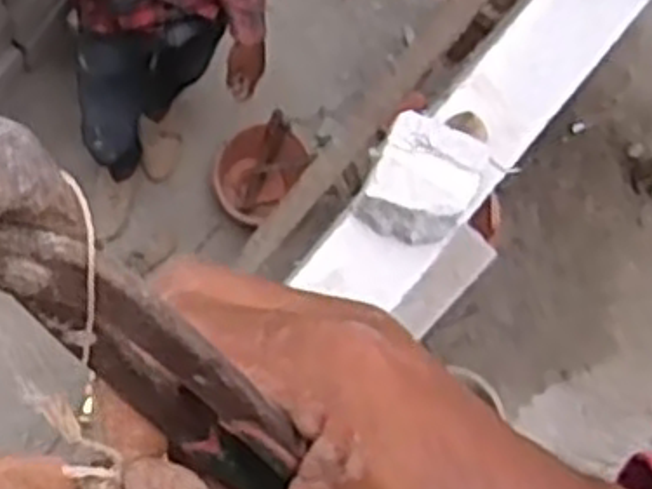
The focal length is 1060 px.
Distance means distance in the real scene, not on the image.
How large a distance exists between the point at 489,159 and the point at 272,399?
638 millimetres

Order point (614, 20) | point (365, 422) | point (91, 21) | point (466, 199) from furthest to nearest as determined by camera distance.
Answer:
point (91, 21) → point (614, 20) → point (466, 199) → point (365, 422)

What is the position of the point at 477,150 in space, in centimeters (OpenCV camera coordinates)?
(11.0, -7.0, 81.8)

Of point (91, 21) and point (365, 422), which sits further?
point (91, 21)

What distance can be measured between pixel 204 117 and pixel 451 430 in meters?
2.424

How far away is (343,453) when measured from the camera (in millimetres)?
244

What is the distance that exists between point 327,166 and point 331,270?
0.731 m

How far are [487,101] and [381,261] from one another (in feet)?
0.529

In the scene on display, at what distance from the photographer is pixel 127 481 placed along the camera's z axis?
0.260 metres

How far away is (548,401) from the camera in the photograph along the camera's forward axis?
2836 millimetres

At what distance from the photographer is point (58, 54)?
8.550ft

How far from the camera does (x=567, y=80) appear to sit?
2.968 feet

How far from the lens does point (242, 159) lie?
2.605 metres

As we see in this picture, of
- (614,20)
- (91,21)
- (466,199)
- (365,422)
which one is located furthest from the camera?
(91,21)

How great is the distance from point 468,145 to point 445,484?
1.941 feet

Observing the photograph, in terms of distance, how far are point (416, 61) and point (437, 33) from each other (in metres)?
0.046

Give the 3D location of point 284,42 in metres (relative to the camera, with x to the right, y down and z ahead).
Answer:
(-0.109, -0.522, 2.763)

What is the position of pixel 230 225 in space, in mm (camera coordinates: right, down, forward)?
(-235, -47, 2613)

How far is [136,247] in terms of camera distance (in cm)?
267.2

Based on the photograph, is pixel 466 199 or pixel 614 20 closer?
pixel 466 199

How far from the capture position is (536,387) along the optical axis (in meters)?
2.808

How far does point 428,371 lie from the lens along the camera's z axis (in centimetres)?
26.1

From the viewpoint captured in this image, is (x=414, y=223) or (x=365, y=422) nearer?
(x=365, y=422)
